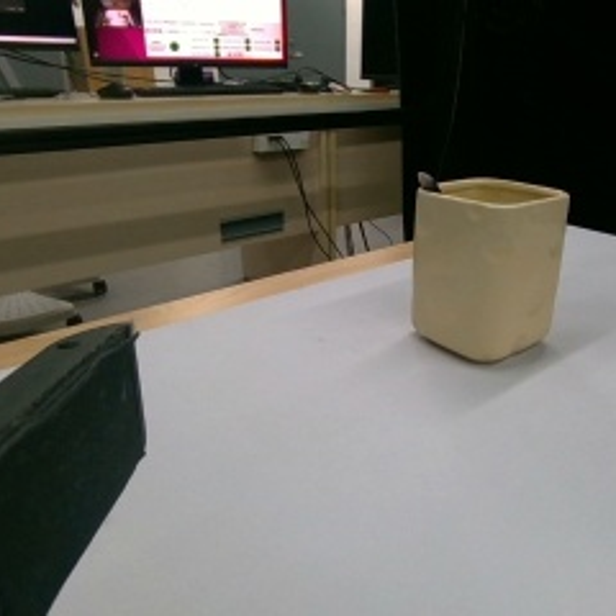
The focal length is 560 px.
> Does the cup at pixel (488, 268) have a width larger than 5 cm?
Yes
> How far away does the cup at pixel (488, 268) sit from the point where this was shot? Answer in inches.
13.7 in
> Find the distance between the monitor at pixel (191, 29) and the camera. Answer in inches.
66.7 in
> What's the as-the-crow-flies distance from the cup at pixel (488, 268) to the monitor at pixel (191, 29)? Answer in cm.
168.1 cm
